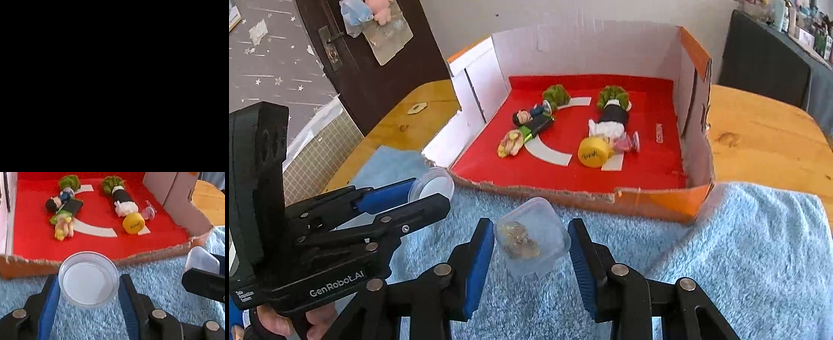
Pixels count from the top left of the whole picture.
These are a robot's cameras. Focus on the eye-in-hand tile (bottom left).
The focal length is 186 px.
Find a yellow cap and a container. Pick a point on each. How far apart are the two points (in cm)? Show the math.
Yellow cap: pixel (134, 224), depth ≈ 24.2 cm
Container: pixel (202, 260), depth ≈ 13.6 cm
Difference in the image plane ≈ 5.0 cm
Depth difference = 24.2 − 13.6 = 10.6 cm
Straight-line distance = √(difference in the image plane² + depth difference²) = √(5.0² + 10.6²) = 11.7 cm
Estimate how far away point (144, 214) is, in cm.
27.3
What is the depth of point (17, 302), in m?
0.16
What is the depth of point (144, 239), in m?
0.25
